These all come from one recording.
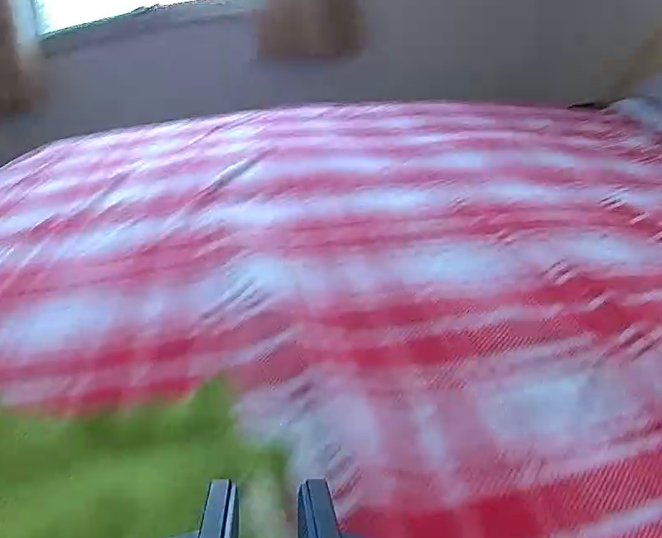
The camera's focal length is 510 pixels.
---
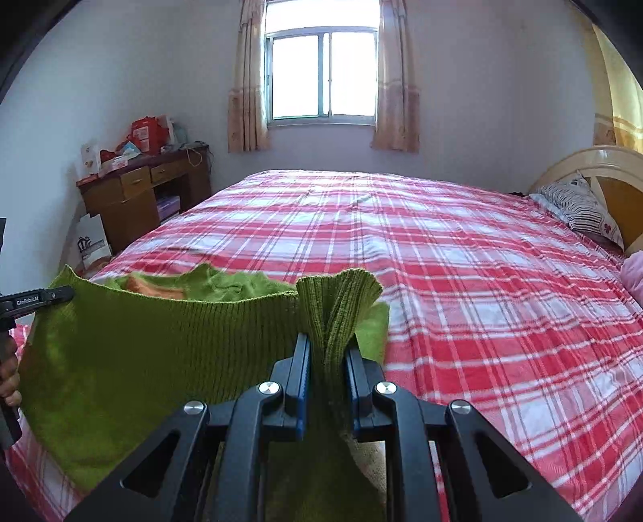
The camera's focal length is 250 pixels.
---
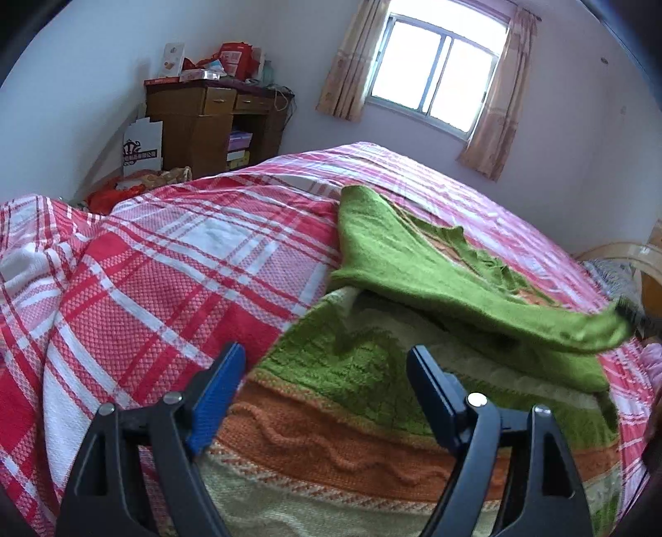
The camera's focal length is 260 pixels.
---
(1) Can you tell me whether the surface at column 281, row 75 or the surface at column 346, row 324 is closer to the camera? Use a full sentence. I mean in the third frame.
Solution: In the comparison between the surface at column 281, row 75 and the surface at column 346, row 324, the closer to the camera is the surface at column 346, row 324.
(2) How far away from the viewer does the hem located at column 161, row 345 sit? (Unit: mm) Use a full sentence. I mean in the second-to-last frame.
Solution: The range from the camera to the hem located at column 161, row 345 is 146 millimeters.
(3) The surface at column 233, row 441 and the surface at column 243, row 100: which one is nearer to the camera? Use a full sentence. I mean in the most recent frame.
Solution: Of the two, the surface at column 233, row 441 and the surface at column 243, row 100, the one nearest the camera is the surface at column 233, row 441.
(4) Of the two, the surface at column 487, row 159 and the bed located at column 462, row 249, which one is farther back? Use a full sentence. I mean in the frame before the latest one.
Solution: In terms of distance to the camera, between the surface at column 487, row 159 and the bed located at column 462, row 249 the larger belongs to the surface at column 487, row 159.
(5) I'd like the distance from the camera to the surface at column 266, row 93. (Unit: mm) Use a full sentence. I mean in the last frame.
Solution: The surface at column 266, row 93 has a depth from the camera of 1455 millimeters.
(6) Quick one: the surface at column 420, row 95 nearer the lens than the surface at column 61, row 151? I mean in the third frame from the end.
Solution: No
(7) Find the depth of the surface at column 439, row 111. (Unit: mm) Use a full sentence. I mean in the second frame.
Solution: Relative to the camera, the surface at column 439, row 111 sits at a depth of 1511 millimeters.
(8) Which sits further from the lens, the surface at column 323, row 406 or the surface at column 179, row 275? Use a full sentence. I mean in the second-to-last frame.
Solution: Checking the surface at column 179, row 275 against the surface at column 323, row 406, the farther from the camera turns out to be the surface at column 179, row 275.
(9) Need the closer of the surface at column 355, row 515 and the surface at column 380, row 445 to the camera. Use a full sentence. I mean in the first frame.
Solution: In the depth comparison of the surface at column 355, row 515 and the surface at column 380, row 445, the closer one is the surface at column 355, row 515.
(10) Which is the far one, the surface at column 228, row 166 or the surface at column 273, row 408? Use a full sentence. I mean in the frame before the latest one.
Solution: Between the surface at column 228, row 166 and the surface at column 273, row 408, the more distant from the lens is the surface at column 228, row 166.
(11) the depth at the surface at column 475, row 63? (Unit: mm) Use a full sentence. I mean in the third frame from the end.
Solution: The camera is separated from the surface at column 475, row 63 by 1964 millimeters.
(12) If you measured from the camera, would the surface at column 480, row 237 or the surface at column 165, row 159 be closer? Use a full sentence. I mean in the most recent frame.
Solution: The surface at column 480, row 237 and the surface at column 165, row 159 differ in depth, and the closer of them is the surface at column 480, row 237.
